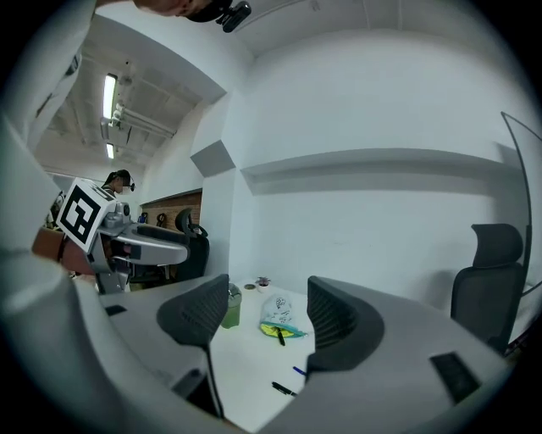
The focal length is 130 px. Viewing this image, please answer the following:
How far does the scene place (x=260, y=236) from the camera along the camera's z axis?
0.892 m

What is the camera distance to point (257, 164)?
0.748 meters

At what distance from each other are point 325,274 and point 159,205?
10.414 ft

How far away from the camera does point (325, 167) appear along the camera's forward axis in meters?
0.702

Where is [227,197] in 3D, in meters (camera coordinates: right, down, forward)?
(-0.296, -0.114, 0.820)

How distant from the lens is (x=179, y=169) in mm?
1524

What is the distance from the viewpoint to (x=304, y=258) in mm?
723

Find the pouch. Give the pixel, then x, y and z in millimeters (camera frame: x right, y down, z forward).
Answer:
[278,314], at (23, 370, 400)

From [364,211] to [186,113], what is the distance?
123.08 inches

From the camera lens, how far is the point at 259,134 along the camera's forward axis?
765 millimetres

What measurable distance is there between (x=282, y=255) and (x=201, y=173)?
920 mm

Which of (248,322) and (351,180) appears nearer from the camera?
(248,322)

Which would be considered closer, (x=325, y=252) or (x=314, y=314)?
(x=314, y=314)

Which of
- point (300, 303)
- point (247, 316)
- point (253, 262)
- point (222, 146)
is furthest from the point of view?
point (253, 262)

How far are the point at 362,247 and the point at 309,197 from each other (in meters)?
0.406

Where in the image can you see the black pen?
[284,389]

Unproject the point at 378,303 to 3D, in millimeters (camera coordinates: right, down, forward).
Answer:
(47, 40, 40)

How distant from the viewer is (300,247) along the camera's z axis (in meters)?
0.743

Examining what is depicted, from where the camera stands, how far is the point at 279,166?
0.761 meters
